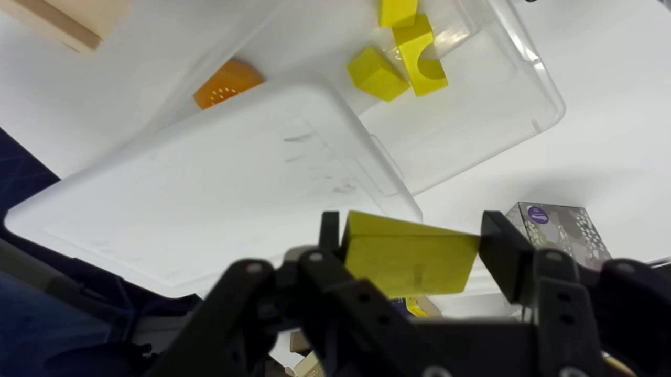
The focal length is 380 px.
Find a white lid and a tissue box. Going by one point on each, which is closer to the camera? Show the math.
White lid: pixel (210, 193), depth ≈ 31.0 cm
Tissue box: pixel (561, 233), depth ≈ 53.8 cm
Depths: 31.0 < 53.8
Closer: white lid
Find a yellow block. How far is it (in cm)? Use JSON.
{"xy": [409, 264], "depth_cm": 16.2}
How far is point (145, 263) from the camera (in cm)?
39.0
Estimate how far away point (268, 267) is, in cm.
11.6
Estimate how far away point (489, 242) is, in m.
0.15
